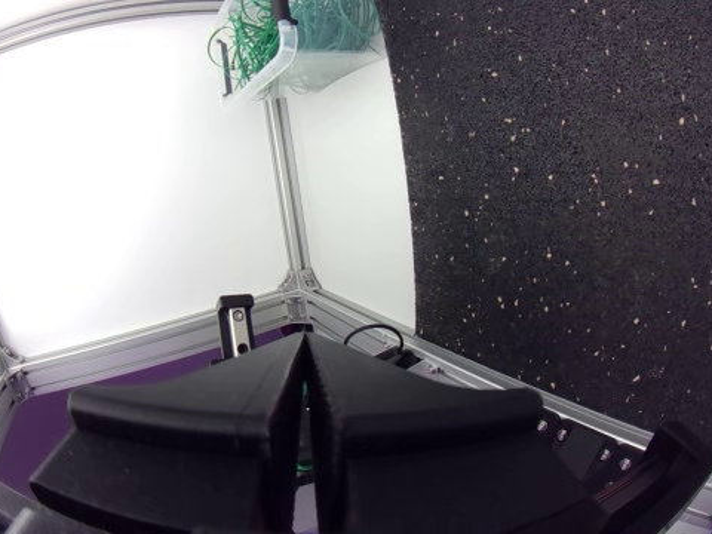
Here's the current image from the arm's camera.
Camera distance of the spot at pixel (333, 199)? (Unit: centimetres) 62.4 cm
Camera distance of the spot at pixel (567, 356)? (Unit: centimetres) 30.2 cm
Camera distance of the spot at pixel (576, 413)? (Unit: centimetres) 28.5 cm
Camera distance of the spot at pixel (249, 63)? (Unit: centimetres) 41.6 cm
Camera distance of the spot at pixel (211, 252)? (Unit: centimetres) 67.5 cm
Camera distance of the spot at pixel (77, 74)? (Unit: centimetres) 42.0 cm
